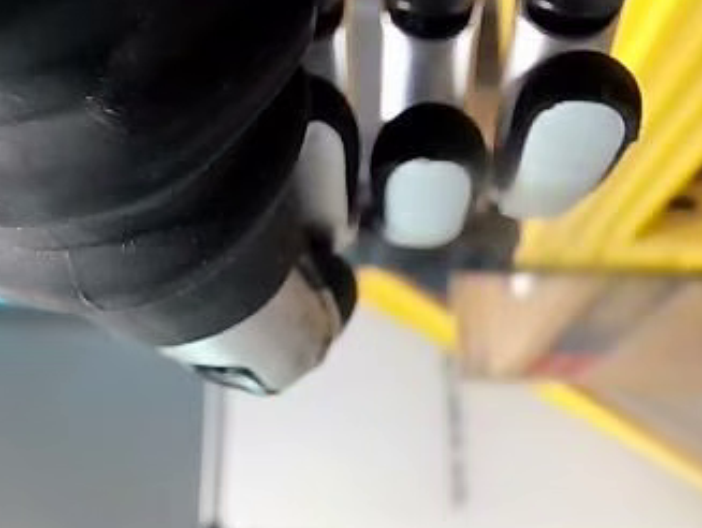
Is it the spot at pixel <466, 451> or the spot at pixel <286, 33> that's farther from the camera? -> the spot at pixel <466, 451>
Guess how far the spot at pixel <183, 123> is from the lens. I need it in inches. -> around 2.4 inches
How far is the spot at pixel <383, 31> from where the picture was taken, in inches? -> around 4.6 inches
